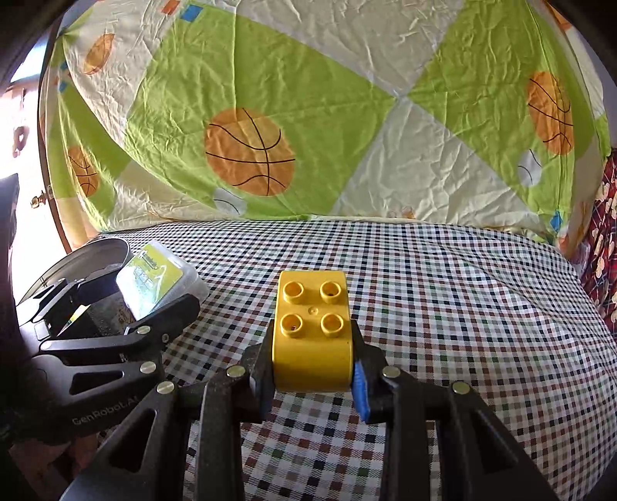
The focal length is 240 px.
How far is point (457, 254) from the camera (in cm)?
28.5
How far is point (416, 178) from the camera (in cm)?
32.8
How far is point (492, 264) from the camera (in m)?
0.260
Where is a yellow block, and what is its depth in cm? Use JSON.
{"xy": [311, 347], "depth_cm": 8.8}
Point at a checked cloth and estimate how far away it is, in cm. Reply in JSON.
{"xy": [491, 310], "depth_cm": 20.0}
